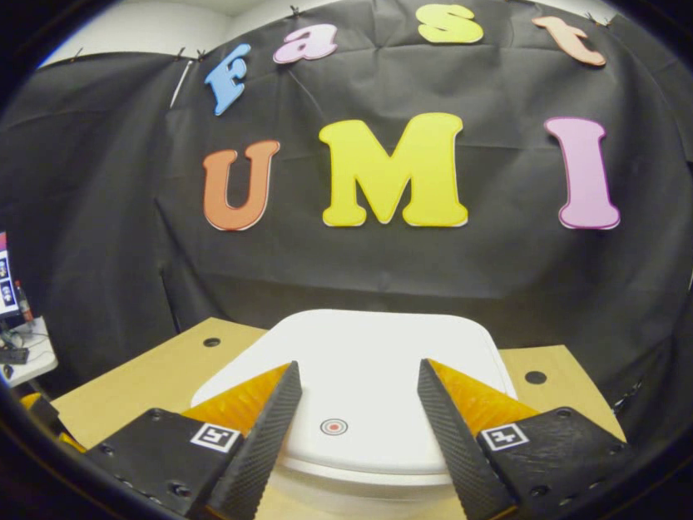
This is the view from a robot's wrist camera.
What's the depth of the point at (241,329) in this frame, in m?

Approx. 0.803 metres.

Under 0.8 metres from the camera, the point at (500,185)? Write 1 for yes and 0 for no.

1

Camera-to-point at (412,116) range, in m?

Approx. 0.536 metres.

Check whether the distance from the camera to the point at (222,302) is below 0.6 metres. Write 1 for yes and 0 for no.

0

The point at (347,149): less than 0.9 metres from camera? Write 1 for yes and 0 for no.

1

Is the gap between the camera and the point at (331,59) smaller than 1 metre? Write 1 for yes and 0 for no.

1

